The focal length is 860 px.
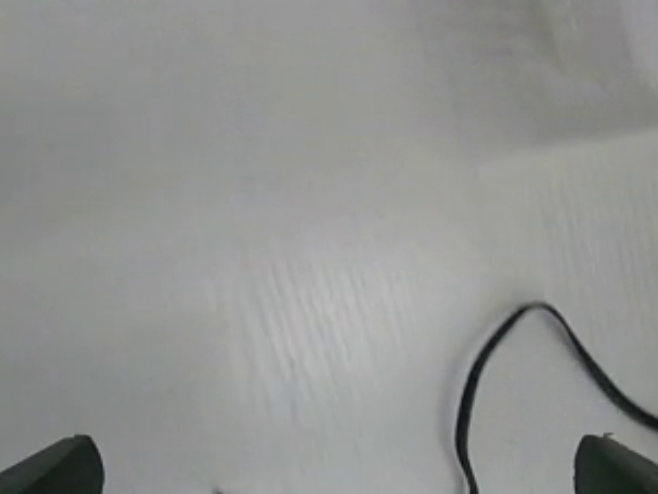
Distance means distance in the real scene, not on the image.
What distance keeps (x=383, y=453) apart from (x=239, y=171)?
0.128 m

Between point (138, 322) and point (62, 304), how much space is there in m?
0.029

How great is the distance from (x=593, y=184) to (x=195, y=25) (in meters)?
0.181

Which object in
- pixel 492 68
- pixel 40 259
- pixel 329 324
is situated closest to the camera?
pixel 40 259

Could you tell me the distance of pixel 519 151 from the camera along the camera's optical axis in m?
0.372

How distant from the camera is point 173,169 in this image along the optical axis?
1.095 feet

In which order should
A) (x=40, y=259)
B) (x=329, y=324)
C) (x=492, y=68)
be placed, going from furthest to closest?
(x=492, y=68), (x=329, y=324), (x=40, y=259)

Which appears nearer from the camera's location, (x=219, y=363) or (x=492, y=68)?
(x=219, y=363)

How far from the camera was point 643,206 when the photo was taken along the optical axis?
1.272 ft

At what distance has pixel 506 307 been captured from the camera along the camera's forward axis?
367 millimetres

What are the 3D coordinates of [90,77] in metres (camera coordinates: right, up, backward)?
(-0.088, 0.061, -0.328)

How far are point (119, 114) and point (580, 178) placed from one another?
196mm

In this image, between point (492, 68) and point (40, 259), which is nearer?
point (40, 259)

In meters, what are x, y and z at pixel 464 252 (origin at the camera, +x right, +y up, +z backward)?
(0.057, -0.003, -0.363)

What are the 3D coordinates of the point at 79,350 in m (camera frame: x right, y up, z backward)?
(-0.093, -0.039, -0.320)

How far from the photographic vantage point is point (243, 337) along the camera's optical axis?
336 mm

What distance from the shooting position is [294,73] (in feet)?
1.143

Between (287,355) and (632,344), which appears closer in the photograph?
(287,355)

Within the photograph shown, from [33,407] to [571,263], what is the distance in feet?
0.757

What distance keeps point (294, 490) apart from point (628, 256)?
181mm

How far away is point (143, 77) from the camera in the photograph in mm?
333

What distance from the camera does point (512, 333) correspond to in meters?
0.367

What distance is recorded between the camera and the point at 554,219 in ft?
1.231
